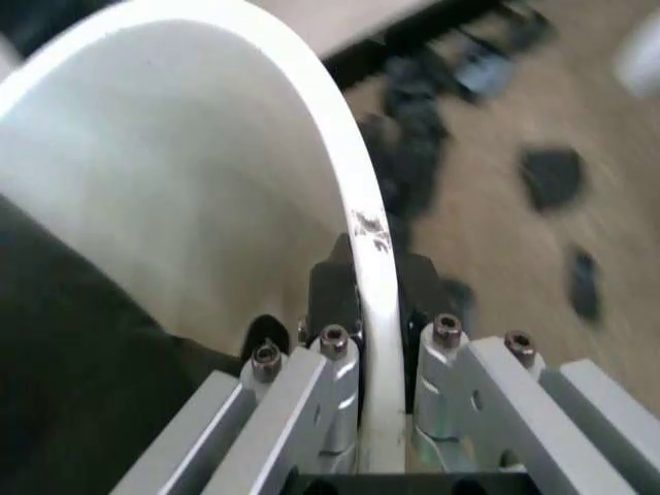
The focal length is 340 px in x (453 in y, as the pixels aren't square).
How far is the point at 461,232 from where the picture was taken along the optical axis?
35.3 cm

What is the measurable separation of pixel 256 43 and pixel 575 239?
325mm

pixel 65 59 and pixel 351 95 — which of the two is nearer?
pixel 65 59

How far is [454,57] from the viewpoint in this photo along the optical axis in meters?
0.409

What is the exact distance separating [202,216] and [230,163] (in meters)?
0.043

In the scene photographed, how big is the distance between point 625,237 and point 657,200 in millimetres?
38

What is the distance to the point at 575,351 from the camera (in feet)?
0.956

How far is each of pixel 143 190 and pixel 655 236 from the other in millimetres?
415

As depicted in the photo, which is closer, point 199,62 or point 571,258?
point 199,62

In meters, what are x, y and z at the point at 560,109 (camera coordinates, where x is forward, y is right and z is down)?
(0.352, 0.248, -0.109)

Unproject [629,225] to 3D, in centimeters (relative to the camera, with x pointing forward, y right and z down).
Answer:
(30.4, 27.9, -1.5)

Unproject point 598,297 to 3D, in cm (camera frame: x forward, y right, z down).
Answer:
(29.7, 24.5, 3.4)

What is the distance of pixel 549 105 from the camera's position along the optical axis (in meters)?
0.357

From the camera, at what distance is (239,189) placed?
210 mm

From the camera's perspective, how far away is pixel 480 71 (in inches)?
15.50

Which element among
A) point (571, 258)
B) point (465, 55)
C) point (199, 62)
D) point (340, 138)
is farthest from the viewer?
point (465, 55)

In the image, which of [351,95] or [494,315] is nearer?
[494,315]

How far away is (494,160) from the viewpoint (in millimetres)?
361

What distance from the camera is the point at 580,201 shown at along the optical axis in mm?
323

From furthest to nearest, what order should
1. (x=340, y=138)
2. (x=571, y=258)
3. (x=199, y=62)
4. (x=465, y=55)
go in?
(x=465, y=55)
(x=571, y=258)
(x=199, y=62)
(x=340, y=138)

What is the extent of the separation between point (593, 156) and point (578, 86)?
65mm

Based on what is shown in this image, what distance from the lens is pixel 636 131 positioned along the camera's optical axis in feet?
1.055

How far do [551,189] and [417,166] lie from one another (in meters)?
0.135
